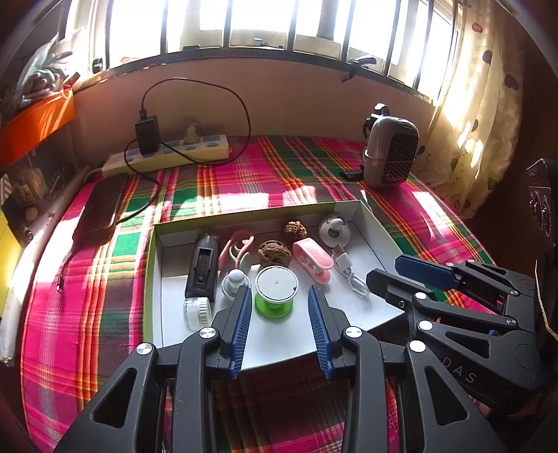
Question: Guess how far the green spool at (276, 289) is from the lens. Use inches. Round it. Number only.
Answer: 6

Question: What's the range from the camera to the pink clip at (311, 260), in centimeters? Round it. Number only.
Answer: 20

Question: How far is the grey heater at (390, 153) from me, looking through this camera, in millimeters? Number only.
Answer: 298

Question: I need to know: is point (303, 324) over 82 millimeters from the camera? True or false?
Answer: True

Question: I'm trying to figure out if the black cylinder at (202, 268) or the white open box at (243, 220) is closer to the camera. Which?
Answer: black cylinder

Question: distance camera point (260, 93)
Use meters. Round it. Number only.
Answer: 0.41

